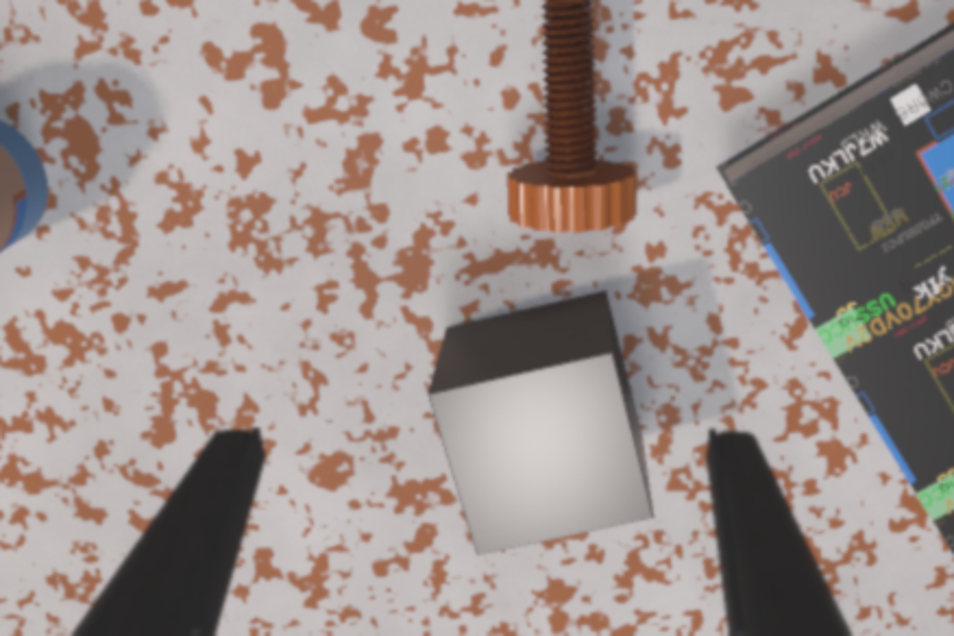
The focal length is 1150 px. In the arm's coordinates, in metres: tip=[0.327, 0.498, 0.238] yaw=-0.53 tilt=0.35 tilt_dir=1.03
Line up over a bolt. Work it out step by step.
Bolt: pixel (571, 168)
Where the gripper would land: (535, 107)
Offset right in the image ≈ 0.011 m
Offset up in the image ≈ -0.013 m
Image right, in the arm's axes = (cos(yaw), sin(yaw)) = (cos(-0.53), sin(-0.53)) = (0.863, -0.506)
Image up, in the arm's axes = (-sin(yaw), cos(yaw)) = (0.506, 0.863)
Move = offset right · image right + offset up · image up = 0.011 · (0.863, -0.506) + (-0.013) · (0.506, 0.863) = (0.003, -0.017) m
Target = tip + move = (0.327, 0.498) + (0.003, -0.017) = (0.330, 0.481) m
Length of the move = √(0.003² + (-0.017)²) = 0.017 m
Lined up to begin with (within 0.02 m)? 0.017 < 0.02, so yes
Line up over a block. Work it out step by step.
Block: pixel (541, 423)
Where the gripper would land: (535, 107)
Offset right in the image ≈ 0.002 m
Offset up in the image ≈ -0.081 m
Image right, in the arm's axes = (cos(yaw), sin(yaw)) = (cos(-0.53), sin(-0.53)) = (0.863, -0.506)
Image up, in the arm's axes = (-sin(yaw), cos(yaw)) = (0.506, 0.863)
Move = offset right · image right + offset up · image up = 0.002 · (0.863, -0.506) + (-0.081) · (0.506, 0.863) = (-0.039, -0.071) m
Target = tip + move = (0.327, 0.498) + (-0.039, -0.071) = (0.288, 0.427) m
Length of the move = √((-0.039)² + (-0.071)²) = 0.081 m
Lined up to begin with (within 0.02 m)? 0.081 ≥ 0.02, so no
